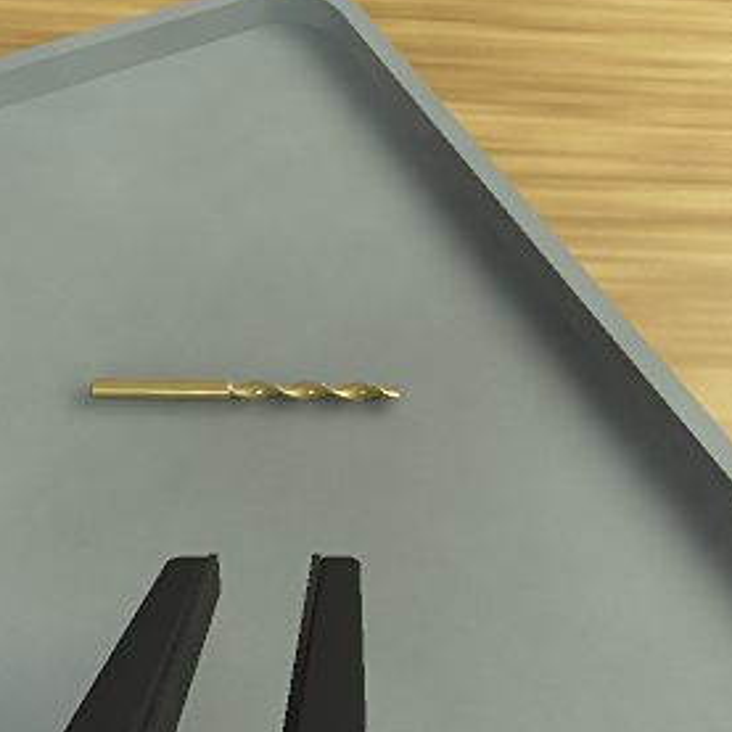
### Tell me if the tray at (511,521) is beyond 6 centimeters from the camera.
Yes.

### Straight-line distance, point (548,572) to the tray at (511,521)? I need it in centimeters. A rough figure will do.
It comes to 1 centimeter.

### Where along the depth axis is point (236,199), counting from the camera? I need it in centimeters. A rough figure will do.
Point (236,199) sits about 19 centimeters away.

